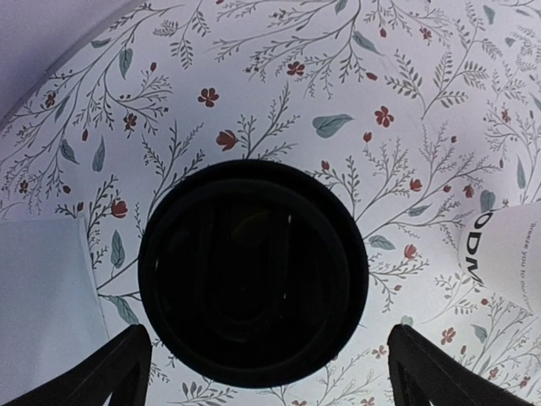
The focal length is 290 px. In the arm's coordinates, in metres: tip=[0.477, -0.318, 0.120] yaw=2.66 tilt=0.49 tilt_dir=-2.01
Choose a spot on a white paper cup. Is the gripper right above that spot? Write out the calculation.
White paper cup: pixel (500, 241)
Where the gripper would land: (272, 276)
Gap right in the image ≈ 0.153 m
Gap up in the image ≈ 0.026 m
Image right, in the arm's axes = (cos(yaw), sin(yaw)) = (cos(2.66), sin(2.66)) = (-0.886, 0.463)
Image up, in the arm's axes = (-sin(yaw), cos(yaw)) = (-0.463, -0.886)
Move = gap right × image right + gap up × image up = 0.153 × (-0.886, 0.463) + 0.026 × (-0.463, -0.886) = (-0.148, 0.048) m
New position = tip + move = (0.477, -0.318) + (-0.148, 0.048) = (0.329, -0.270) m
Distance to move = √((-0.148)² + 0.048²) = 0.156 m
Lined up (within 0.02 m)? 0.156 ≥ 0.02, so no
